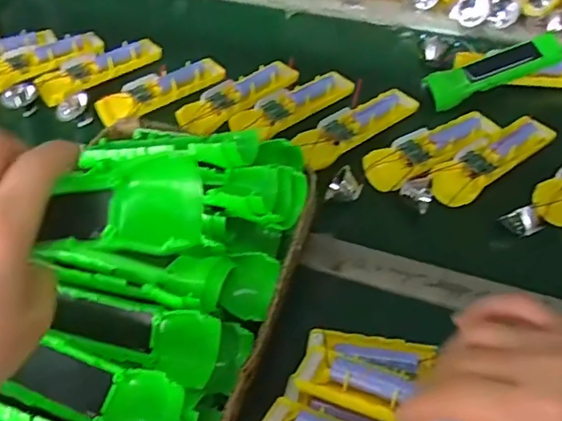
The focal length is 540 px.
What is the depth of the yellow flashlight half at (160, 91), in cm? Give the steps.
Edges: (98, 116), (218, 63)
Actual span ≈ 16.5 cm
Span in pixels = √((218 − 98)² + (116 − 63)²) = 131 px
Distance from the camera = focal length × actual span / span in pixels = 540 × 16.5 / 131 = 68.0 cm
